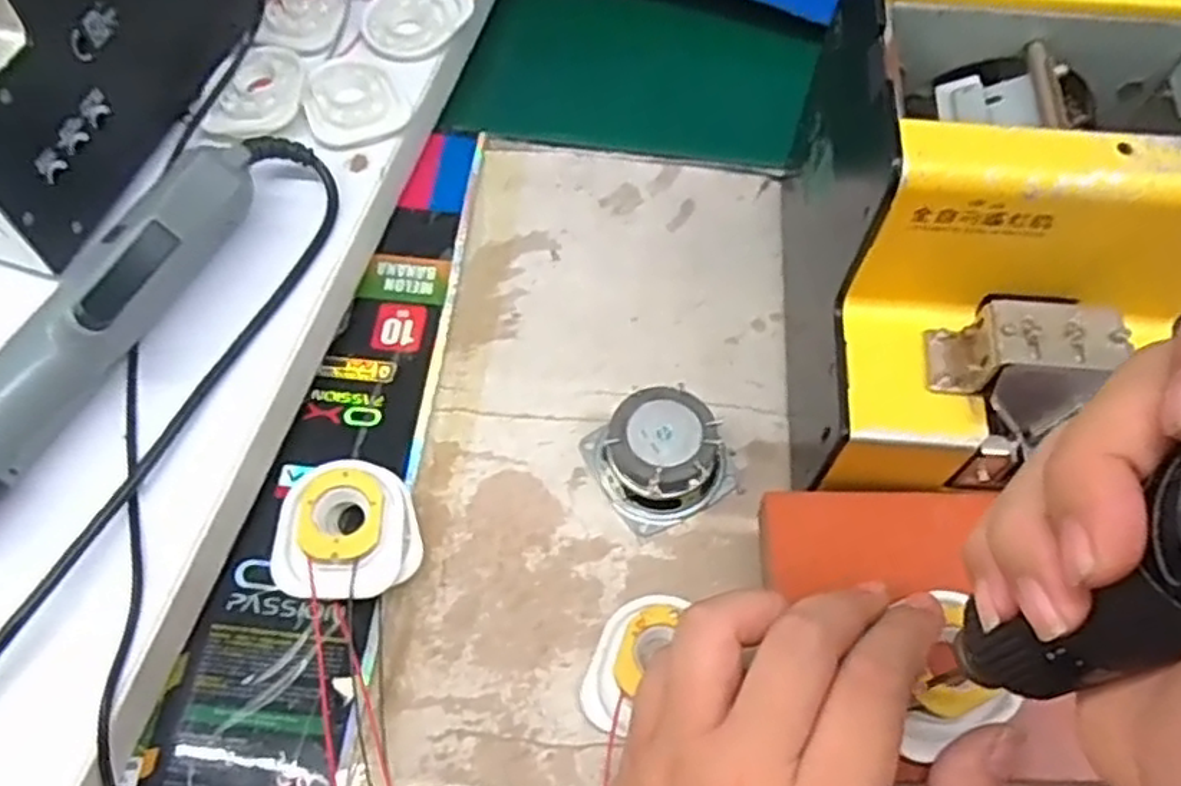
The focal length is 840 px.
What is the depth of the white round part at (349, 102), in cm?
41.5
